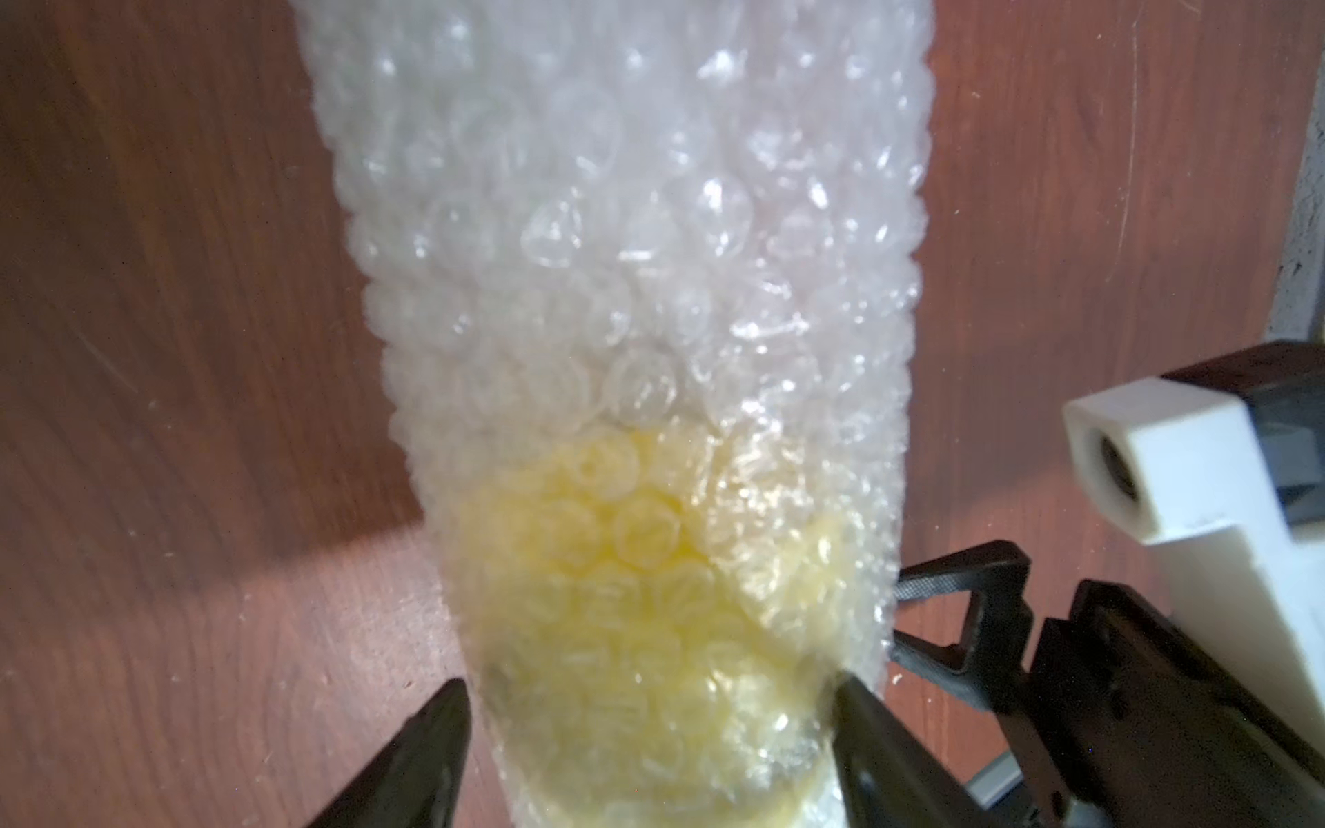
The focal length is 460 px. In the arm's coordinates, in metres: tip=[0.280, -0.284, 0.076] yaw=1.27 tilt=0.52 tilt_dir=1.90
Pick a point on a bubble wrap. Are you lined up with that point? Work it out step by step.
Bubble wrap: pixel (628, 185)
Going straight down, the gripper lands at: (655, 683)
Gap right in the image ≈ -0.012 m
Gap up in the image ≈ 0.083 m
Image right, in the arm's axes = (cos(yaw), sin(yaw)) = (cos(1.27), sin(1.27)) = (0.296, 0.955)
Image up, in the arm's axes = (-sin(yaw), cos(yaw)) = (-0.955, 0.296)
Move = gap right × image right + gap up × image up = -0.012 × (0.296, 0.955) + 0.083 × (-0.955, 0.296) = (-0.083, 0.013) m
Goal = tip + move = (0.280, -0.284) + (-0.083, 0.013) = (0.197, -0.271) m
Distance to move = √((-0.083)² + 0.013²) = 0.084 m
Lined up (within 0.02 m)? 0.084 ≥ 0.02, so no
